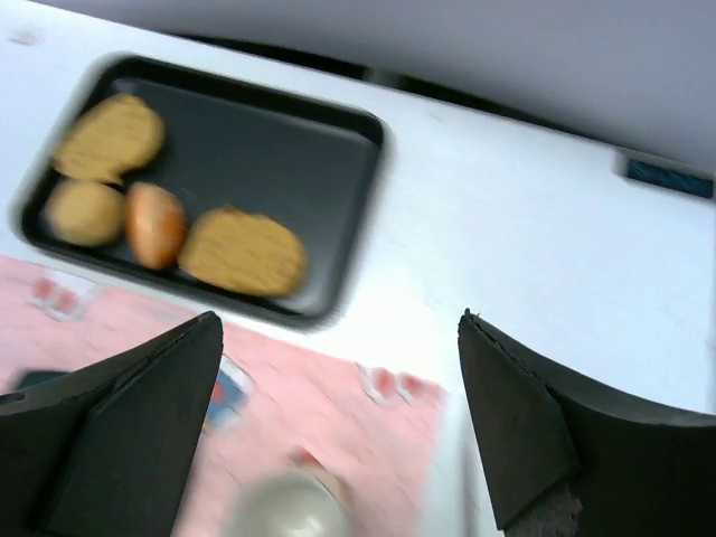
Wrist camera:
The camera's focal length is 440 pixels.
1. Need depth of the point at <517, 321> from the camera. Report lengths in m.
0.425 metres
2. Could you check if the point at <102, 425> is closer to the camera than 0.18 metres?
Yep
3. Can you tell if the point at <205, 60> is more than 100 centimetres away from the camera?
Nope
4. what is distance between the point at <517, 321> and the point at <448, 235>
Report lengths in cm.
10.9 centimetres
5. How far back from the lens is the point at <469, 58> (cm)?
46.0 centimetres
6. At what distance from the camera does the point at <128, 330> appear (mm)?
419 millimetres
